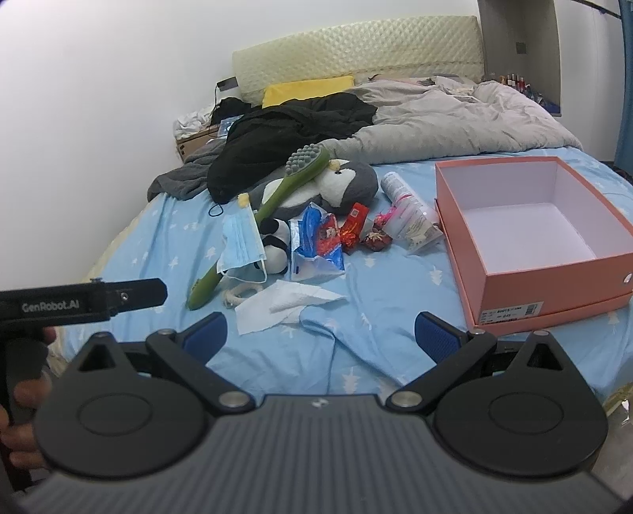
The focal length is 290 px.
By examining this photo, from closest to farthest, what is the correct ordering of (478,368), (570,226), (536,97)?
(478,368)
(570,226)
(536,97)

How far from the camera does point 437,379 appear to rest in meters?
0.062

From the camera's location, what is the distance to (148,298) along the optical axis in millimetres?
165

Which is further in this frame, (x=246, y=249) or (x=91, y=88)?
(x=91, y=88)

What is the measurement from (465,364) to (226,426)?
0.060m

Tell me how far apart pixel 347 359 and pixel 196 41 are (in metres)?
2.497

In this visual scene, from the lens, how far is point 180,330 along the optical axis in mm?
464

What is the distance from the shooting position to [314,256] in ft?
1.651

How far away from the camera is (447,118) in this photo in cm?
79.3

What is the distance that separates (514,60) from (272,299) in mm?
2307

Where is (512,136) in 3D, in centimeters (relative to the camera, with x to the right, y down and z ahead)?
(60.1, -34.0, 74.2)

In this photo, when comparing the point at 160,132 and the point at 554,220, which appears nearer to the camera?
the point at 554,220

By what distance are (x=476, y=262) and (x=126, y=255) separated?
0.903m

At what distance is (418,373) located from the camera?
0.336 m

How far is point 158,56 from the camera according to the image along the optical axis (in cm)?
152.3

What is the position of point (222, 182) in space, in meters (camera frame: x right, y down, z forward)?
(-0.303, -0.189, 0.844)

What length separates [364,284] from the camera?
0.489 m

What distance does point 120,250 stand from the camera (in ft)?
2.597

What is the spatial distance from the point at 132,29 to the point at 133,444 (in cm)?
226.8

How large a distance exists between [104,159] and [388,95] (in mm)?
1532

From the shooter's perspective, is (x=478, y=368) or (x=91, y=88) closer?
(x=478, y=368)

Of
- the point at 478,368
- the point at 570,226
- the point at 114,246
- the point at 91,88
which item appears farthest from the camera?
the point at 91,88

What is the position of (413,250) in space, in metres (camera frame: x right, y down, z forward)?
(0.165, 0.011, 0.514)
